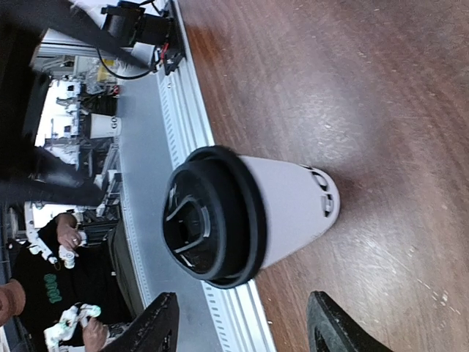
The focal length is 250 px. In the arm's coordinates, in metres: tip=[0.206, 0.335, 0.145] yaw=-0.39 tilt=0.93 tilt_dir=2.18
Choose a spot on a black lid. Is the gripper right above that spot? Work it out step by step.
Black lid: at (214, 216)
Where the gripper would land: (364, 243)
Gap right in the picture ≈ -0.028 m
Gap up in the picture ≈ 0.035 m
Picture right, in the arm's axes = (cos(yaw), sin(yaw)) = (cos(-0.39), sin(-0.39)) = (0.925, -0.380)
Picture up, in the arm's axes = (-sin(yaw), cos(yaw)) = (0.380, 0.925)
Move = gap right × picture right + gap up × picture up = -0.028 × (0.925, -0.380) + 0.035 × (0.380, 0.925) = (-0.013, 0.043) m
Goal = tip + move = (0.206, 0.335) + (-0.013, 0.043) = (0.193, 0.378) m
Length of the move = √((-0.013)² + 0.043²) = 0.045 m
Lined up (within 0.02 m)? 0.045 ≥ 0.02, so no
